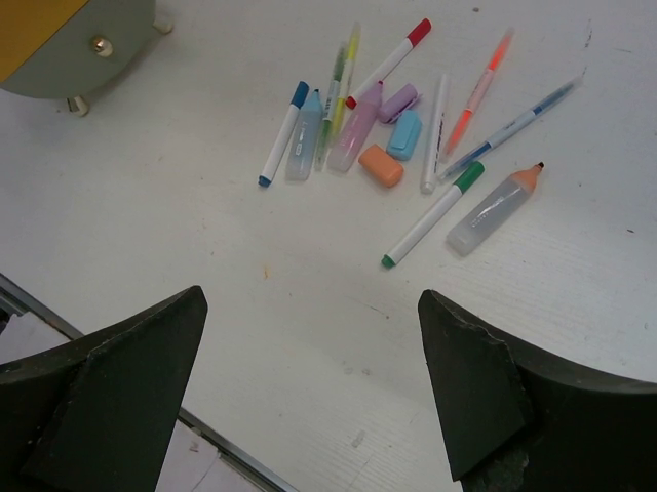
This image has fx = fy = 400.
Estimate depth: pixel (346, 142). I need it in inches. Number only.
15.2
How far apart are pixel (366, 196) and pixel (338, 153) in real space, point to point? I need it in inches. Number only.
2.0
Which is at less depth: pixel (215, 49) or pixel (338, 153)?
pixel (338, 153)
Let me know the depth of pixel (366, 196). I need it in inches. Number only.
14.8
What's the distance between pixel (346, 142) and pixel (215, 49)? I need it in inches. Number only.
9.3
